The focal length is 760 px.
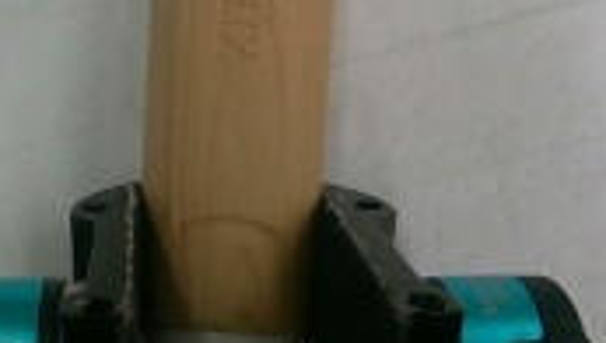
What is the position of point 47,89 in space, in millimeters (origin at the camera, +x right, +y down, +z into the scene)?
(-36, -12, 105)

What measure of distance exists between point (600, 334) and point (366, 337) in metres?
0.057

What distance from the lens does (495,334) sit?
7.4 cm

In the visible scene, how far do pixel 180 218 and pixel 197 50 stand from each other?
19 mm

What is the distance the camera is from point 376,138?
11.3 centimetres

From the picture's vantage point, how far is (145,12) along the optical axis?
108 mm

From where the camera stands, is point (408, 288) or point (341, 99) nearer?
point (408, 288)

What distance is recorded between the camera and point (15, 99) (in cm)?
10.4

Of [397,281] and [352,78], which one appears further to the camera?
[352,78]

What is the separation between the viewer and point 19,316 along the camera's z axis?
2.66 inches

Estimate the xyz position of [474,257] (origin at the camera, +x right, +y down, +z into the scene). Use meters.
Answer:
(0.024, 0.012, 0.115)

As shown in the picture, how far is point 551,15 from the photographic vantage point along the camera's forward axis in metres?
0.118

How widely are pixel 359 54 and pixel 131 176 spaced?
0.037 meters

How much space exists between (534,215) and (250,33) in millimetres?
54

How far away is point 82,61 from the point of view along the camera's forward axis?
106mm

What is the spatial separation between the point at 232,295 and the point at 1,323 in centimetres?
2.6

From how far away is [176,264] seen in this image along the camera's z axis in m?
0.084

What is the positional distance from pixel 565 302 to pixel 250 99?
37mm

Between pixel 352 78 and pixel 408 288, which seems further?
pixel 352 78

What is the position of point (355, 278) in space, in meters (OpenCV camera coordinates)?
(0.005, 0.010, 0.077)

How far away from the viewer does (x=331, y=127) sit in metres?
0.112
